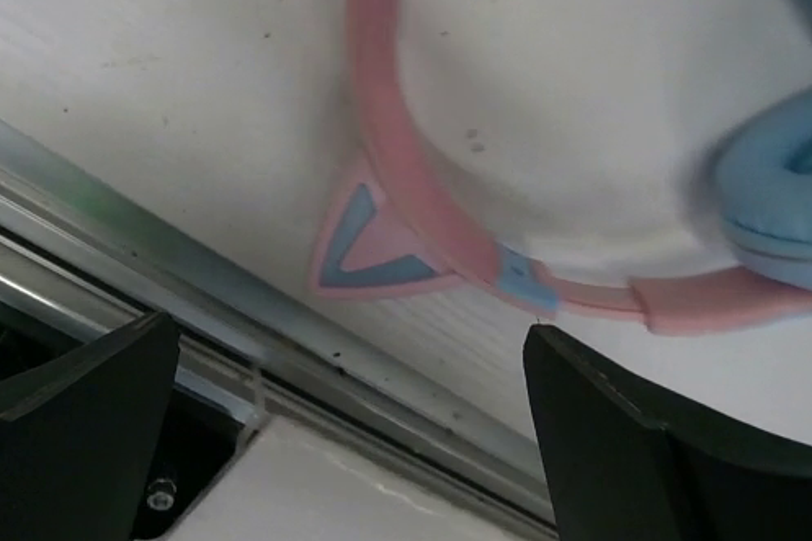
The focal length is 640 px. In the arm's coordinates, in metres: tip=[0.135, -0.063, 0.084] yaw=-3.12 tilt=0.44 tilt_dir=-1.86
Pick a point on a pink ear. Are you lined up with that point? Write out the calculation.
Pink ear: pixel (370, 257)
Going straight down, the gripper lands at: (330, 240)
Gap right in the image ≈ 0.012 m
Gap up in the image ≈ -0.006 m
Image right, in the arm's axes = (cos(yaw), sin(yaw)) = (cos(-3.12), sin(-3.12)) = (-1.000, -0.022)
Image up, in the arm's axes = (-sin(yaw), cos(yaw)) = (0.022, -1.000)
Move = gap right × image right + gap up × image up = 0.012 × (-1.000, -0.022) + (-0.006) × (0.022, -1.000) = (-0.012, 0.006) m
Target = tip + move = (0.135, -0.063) + (-0.012, 0.006) = (0.123, -0.057) m
Length of the move = √((-0.012)² + 0.006²) = 0.013 m
Lined up (within 0.02 m)? 0.013 < 0.02, so yes
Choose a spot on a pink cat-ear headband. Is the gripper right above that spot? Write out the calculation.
Pink cat-ear headband: pixel (806, 192)
Going straight down, the gripper lands at: (330, 240)
Gap right in the image ≈ 0.129 m
Gap up in the image ≈ 0.020 m
Image right, in the arm's axes = (cos(yaw), sin(yaw)) = (cos(-3.12), sin(-3.12)) = (-1.000, -0.022)
Image up, in the arm's axes = (-sin(yaw), cos(yaw)) = (0.022, -1.000)
Move = gap right × image right + gap up × image up = 0.129 × (-1.000, -0.022) + 0.020 × (0.022, -1.000) = (-0.129, -0.023) m
Target = tip + move = (0.135, -0.063) + (-0.129, -0.023) = (0.006, -0.086) m
Length of the move = √((-0.129)² + (-0.023)²) = 0.131 m
Lined up (within 0.02 m)? 0.131 ≥ 0.02, so no
